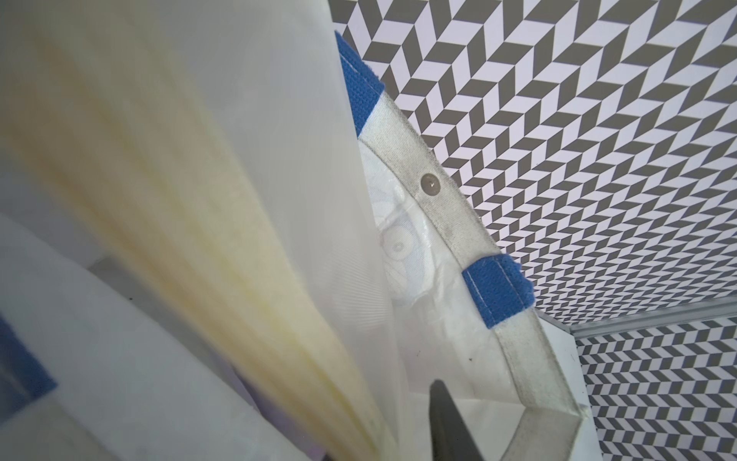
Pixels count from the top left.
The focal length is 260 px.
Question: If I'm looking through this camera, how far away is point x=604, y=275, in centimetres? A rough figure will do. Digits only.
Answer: 53

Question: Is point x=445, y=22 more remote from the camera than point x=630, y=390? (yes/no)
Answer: no

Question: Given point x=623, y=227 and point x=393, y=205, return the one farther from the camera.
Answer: point x=623, y=227

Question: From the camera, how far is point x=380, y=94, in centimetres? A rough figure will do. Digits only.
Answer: 14

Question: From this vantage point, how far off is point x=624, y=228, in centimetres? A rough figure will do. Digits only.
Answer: 41

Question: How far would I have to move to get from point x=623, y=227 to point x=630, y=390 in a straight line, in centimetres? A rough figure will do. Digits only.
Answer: 48

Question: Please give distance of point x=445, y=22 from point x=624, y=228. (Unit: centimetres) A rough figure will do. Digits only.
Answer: 41

